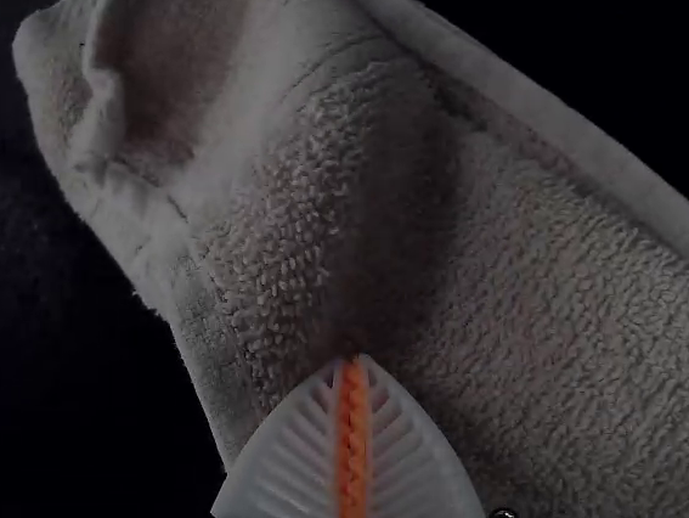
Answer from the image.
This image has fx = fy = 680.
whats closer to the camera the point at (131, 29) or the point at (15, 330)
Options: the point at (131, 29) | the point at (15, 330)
the point at (131, 29)
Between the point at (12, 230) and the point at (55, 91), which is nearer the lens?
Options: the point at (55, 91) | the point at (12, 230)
the point at (55, 91)
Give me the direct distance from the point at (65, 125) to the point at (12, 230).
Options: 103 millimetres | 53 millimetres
103 millimetres
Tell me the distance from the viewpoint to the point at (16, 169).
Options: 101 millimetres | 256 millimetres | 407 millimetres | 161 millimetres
256 millimetres
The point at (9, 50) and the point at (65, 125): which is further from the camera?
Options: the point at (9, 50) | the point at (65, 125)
the point at (9, 50)
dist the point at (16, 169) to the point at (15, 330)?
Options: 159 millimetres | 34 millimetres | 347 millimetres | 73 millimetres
73 millimetres
